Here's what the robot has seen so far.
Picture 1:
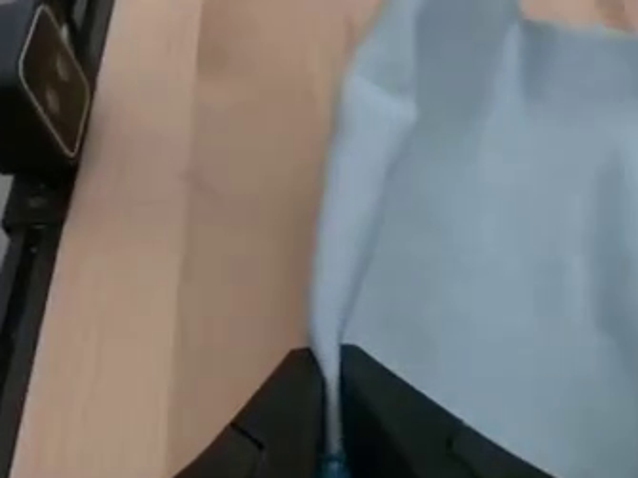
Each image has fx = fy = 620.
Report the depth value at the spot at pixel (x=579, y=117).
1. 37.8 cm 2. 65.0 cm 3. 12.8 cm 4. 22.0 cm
4.
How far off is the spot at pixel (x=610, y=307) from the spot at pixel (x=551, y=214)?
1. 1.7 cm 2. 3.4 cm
2.
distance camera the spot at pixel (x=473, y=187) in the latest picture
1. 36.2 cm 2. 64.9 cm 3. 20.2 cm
3.
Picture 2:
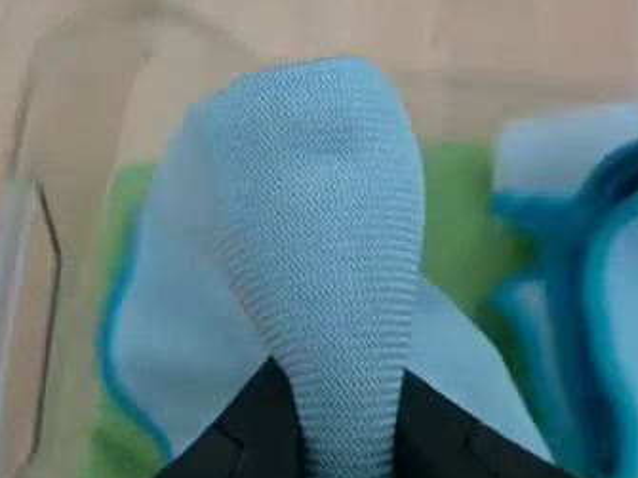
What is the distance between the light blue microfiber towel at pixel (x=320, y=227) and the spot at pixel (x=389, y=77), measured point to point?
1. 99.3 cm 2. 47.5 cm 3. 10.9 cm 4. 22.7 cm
4.
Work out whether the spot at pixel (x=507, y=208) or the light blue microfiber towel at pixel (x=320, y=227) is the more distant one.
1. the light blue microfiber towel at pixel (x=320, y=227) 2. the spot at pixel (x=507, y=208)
2.
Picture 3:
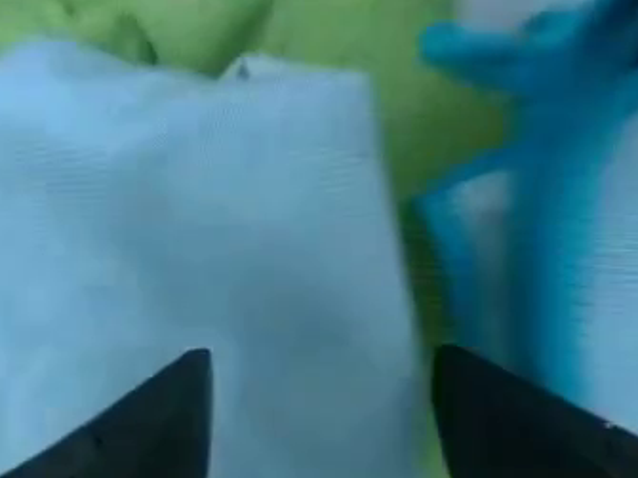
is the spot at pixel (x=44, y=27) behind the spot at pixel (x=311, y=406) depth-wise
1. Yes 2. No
1.
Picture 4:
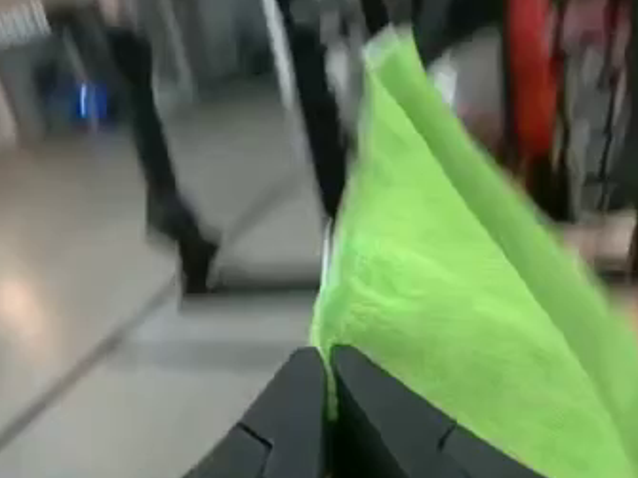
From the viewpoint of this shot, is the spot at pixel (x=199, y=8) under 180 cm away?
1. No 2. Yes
1.
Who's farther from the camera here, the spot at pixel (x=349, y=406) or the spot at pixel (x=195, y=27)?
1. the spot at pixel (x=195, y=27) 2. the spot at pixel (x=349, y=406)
1.
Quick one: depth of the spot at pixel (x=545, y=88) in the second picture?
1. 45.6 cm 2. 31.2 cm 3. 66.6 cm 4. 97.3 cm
2.
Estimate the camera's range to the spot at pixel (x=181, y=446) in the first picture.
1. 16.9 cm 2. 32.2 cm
1.
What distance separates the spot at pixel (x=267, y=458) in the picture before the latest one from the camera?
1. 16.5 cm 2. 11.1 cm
2.
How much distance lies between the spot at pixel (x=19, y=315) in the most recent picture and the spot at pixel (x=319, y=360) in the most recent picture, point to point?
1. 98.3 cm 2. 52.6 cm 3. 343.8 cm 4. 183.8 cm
3.
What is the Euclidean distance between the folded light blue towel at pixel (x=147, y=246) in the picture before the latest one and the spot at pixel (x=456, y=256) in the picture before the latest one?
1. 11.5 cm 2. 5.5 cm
2.
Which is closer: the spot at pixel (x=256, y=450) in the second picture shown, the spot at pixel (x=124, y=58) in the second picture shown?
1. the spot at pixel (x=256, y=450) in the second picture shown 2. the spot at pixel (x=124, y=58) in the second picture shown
1.
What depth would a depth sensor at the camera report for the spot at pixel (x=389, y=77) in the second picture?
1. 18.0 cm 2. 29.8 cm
2.
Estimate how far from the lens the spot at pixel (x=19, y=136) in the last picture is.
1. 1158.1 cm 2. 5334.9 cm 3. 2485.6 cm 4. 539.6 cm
4.
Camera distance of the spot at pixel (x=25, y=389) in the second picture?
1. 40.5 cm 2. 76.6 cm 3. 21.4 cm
3.
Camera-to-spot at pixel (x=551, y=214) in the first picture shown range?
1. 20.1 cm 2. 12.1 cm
1.
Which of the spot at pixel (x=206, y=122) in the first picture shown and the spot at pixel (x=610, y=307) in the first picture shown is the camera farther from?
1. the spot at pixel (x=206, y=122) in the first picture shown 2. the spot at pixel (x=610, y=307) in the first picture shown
1.
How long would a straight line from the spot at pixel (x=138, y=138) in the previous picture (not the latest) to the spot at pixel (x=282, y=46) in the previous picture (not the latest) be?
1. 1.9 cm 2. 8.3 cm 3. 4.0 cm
3.
